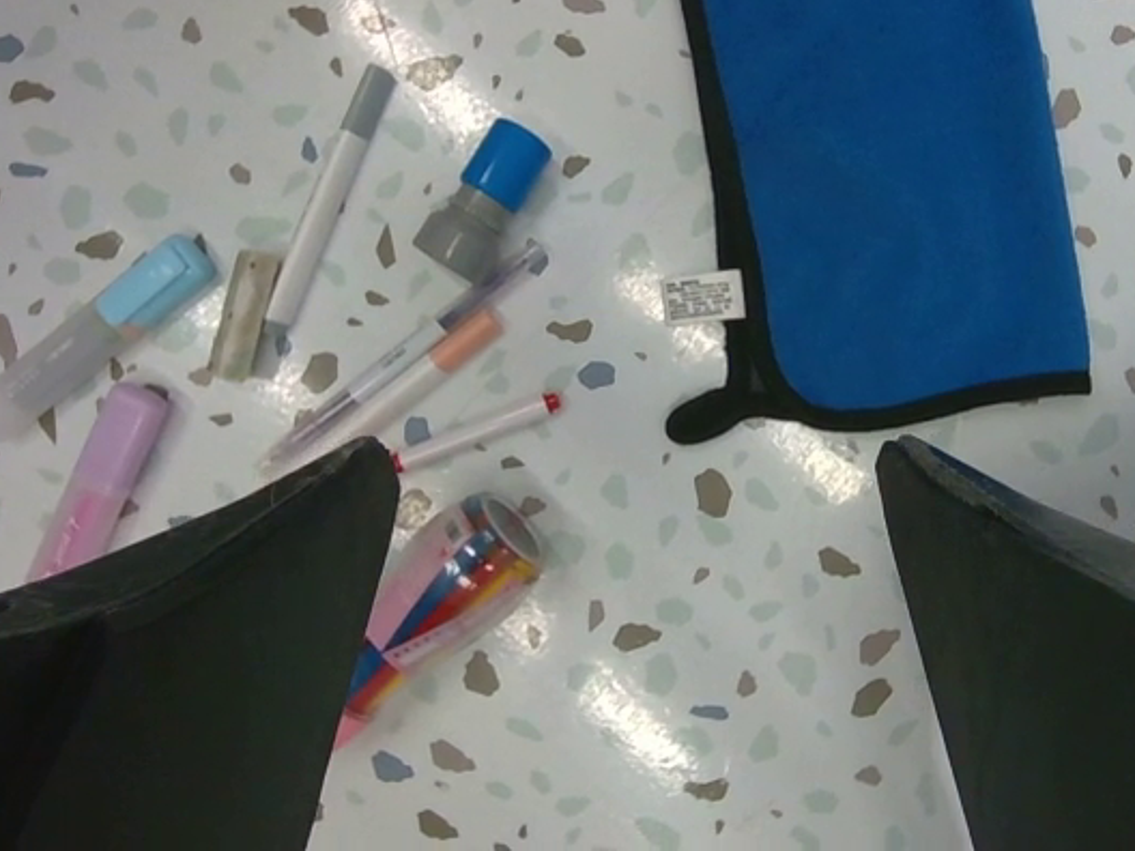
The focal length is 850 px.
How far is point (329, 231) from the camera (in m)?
0.363
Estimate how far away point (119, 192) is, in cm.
36.5
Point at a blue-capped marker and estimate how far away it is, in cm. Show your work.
Pixel: (164, 280)
Opposite edges: (71, 315), (106, 359)
Apparent size = √((106 - 71)² + (359 - 315)²) = 56 px
Physical size ≈ 2.3 cm
Distance = focal length × physical size / apparent size = 850 × 2.3 / 56 = 34.9 cm
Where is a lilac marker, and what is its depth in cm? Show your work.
Pixel: (125, 430)
Opposite edges: (71, 473), (126, 498)
Apparent size = √((126 - 71)² + (498 - 473)²) = 60 px
Physical size ≈ 2.5 cm
Distance = focal length × physical size / apparent size = 850 × 2.5 / 60 = 35.4 cm
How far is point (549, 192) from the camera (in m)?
0.365
